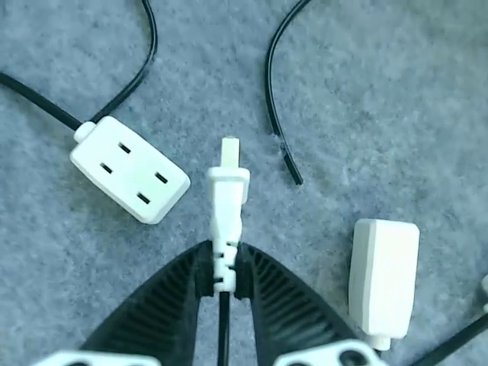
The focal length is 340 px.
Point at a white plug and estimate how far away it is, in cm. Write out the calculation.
Pixel: (139, 178)
Opposite edges: (78, 128), (173, 205)
Apparent span = √((173 - 78)² + (205 - 128)²) = 122 px
Actual span ≈ 5.8 cm
Distance = focal length · actual span / apparent span = 340 · 5.8 / 122 = 16.2 cm
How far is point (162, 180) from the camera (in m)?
0.158
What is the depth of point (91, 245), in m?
0.167
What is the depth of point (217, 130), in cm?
17.9
